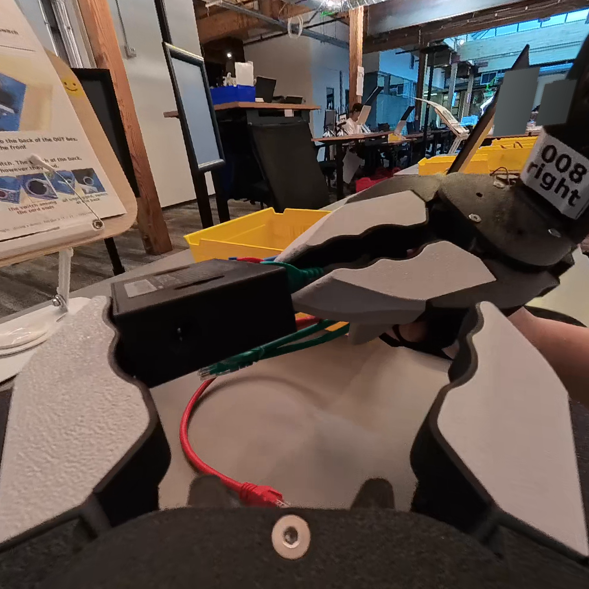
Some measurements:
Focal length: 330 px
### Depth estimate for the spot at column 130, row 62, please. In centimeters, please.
Maybe 457.4 centimeters.

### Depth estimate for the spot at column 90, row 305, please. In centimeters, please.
Maybe 10.8 centimeters.

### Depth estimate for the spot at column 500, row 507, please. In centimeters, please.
Maybe 5.6 centimeters.

